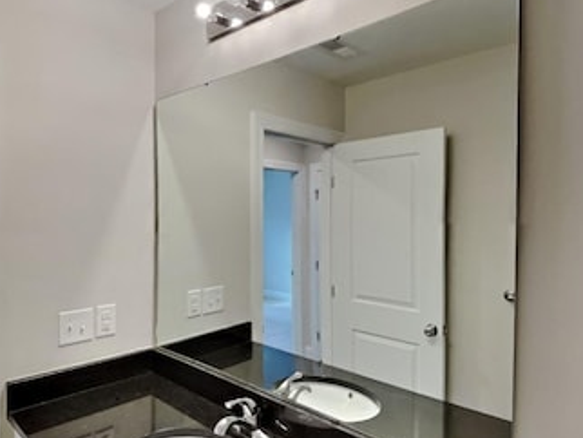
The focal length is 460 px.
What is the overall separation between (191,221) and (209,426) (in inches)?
31.7

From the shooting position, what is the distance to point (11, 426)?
4.51ft

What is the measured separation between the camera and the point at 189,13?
5.79 feet

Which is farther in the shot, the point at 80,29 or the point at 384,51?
the point at 80,29

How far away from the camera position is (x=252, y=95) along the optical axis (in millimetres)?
1580

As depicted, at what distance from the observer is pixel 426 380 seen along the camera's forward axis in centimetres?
112

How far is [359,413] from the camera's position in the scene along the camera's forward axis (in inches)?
46.5

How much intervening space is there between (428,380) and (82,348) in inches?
48.1

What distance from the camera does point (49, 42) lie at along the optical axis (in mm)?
1607

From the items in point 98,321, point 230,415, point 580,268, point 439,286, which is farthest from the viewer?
point 98,321

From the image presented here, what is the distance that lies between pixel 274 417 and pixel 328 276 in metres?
0.46

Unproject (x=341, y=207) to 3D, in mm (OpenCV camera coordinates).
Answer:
(136, -20, 1351)

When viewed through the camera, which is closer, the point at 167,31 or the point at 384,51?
the point at 384,51

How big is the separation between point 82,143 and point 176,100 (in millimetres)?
395

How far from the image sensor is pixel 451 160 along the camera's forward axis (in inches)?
43.9

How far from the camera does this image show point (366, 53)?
1255mm

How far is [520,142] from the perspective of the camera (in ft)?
3.07

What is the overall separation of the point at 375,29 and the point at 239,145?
637mm

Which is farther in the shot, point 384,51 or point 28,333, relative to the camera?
point 28,333

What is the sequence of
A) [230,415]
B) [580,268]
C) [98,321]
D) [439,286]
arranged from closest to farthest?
[580,268]
[439,286]
[230,415]
[98,321]

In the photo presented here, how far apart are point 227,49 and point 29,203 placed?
84 centimetres

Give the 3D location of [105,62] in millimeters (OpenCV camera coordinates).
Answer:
(-693, -557, 1748)

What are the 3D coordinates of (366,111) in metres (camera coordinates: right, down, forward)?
(0.19, -0.27, 1.29)
